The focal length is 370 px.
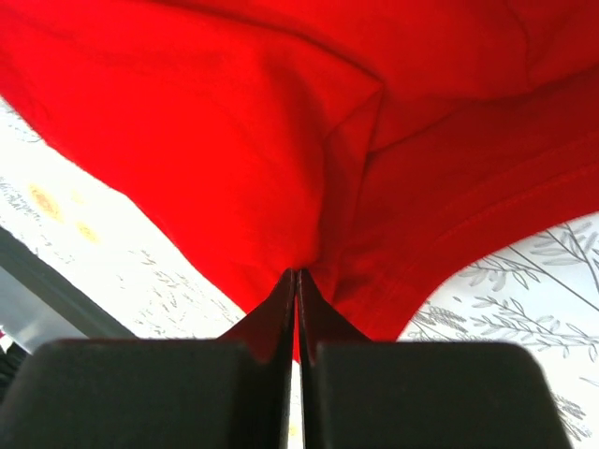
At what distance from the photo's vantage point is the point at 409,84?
101 millimetres

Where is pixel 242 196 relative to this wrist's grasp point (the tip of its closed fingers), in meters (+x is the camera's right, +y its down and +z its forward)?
(-0.021, -0.032, -0.003)

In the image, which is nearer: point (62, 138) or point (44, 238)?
point (62, 138)

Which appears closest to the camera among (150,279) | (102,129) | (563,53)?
(563,53)

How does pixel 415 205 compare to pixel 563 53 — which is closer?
pixel 563 53

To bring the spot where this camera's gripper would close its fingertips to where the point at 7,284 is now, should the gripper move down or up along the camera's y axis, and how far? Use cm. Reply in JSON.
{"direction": "down", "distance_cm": 5.6}

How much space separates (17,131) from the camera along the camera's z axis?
0.775 feet

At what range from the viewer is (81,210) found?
25.8 cm

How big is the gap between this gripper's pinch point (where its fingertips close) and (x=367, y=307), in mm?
40

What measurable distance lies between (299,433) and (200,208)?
0.368 ft

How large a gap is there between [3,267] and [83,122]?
15.76 inches

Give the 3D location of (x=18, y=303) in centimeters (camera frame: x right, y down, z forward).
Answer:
(-40.6, 10.8, 52.4)

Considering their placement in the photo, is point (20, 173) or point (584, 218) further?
point (20, 173)

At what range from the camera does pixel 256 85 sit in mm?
112

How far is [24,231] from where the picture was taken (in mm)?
338

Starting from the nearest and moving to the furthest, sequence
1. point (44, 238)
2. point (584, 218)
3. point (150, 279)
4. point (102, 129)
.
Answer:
1. point (584, 218)
2. point (102, 129)
3. point (150, 279)
4. point (44, 238)

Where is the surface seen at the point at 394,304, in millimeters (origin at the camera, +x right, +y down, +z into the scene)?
(41, 33, 158)

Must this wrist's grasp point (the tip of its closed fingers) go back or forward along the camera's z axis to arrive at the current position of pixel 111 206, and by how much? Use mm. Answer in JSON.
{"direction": "forward", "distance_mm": 86}

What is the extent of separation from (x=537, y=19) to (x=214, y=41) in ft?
0.279

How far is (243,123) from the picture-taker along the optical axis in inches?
4.89

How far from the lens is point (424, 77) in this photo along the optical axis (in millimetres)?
97

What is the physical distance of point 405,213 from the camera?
0.430 ft

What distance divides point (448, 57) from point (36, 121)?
0.633 feet

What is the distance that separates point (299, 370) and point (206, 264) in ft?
0.489

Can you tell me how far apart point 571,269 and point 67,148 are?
0.223 meters

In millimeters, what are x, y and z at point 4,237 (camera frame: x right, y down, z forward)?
(-305, 9, 375)

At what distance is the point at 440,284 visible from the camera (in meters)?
0.139
